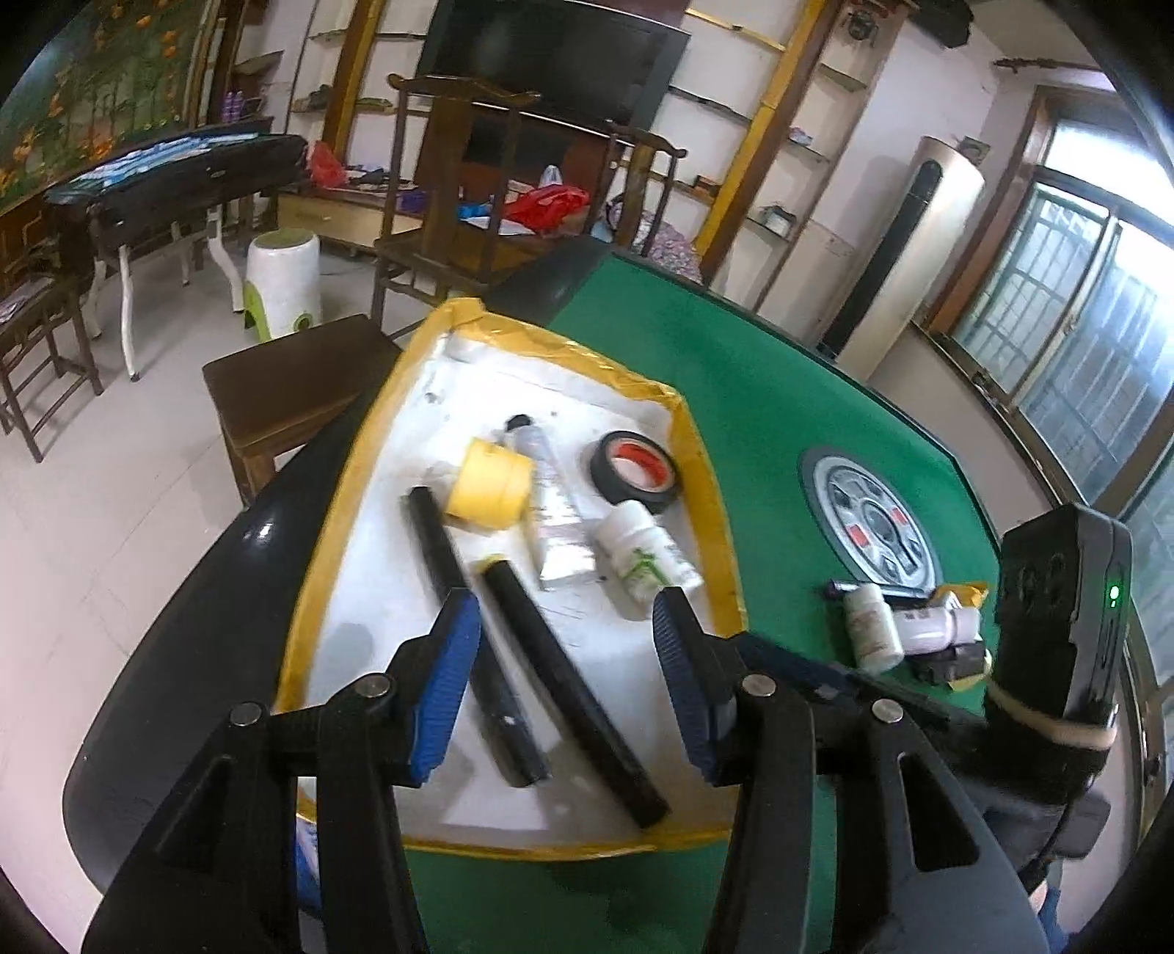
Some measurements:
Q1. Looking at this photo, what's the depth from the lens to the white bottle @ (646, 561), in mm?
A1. 208

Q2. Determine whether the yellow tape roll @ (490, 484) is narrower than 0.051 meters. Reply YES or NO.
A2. YES

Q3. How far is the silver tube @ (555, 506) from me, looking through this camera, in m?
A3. 0.229

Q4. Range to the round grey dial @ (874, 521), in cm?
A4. 36.7

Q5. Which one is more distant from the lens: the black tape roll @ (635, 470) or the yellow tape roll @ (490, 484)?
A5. black tape roll

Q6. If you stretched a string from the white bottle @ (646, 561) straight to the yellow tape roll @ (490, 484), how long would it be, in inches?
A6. 3.2

